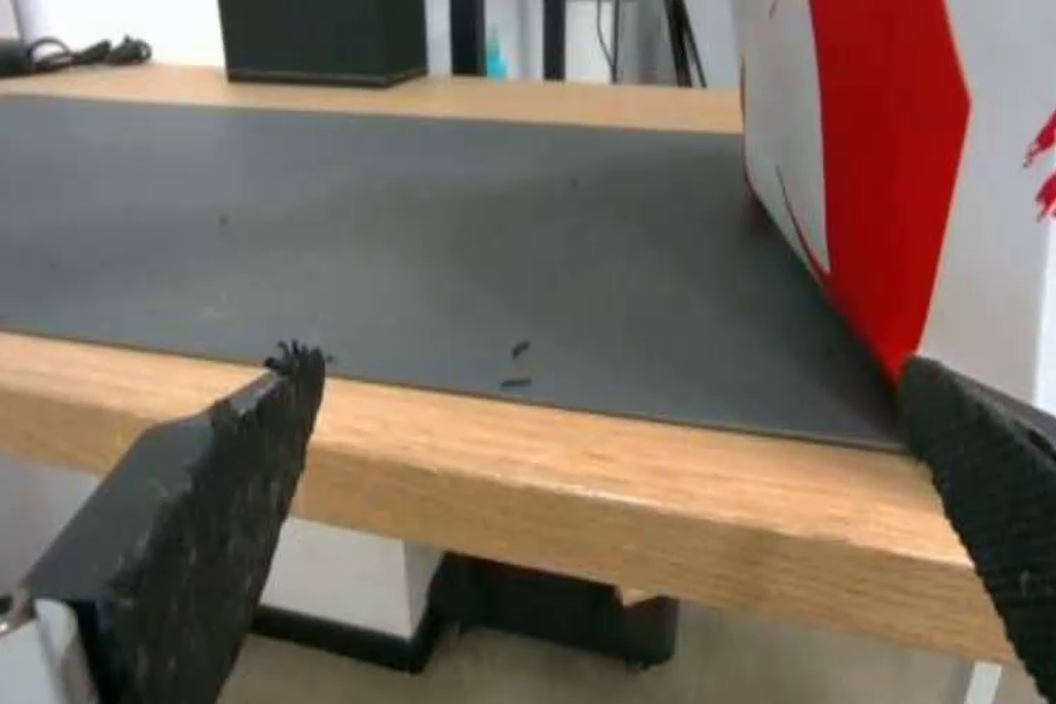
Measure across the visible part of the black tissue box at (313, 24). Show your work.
Real span ≈ 22.8 cm
Opposite edges: (220, 24), (425, 24)
Apparent span = 425 − 220 = 205 px
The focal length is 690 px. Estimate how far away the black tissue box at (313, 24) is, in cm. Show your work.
Distance = focal length × real span / apparent span = 690 × 22.8 / 205 = 76.7 cm
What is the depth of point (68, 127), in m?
0.613
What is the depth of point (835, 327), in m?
0.288
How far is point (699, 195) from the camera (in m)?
0.446
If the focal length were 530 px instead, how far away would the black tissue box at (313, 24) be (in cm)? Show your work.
Distance = focal length × real span / apparent span = 530 × 22.8 / 205 = 58.9 cm
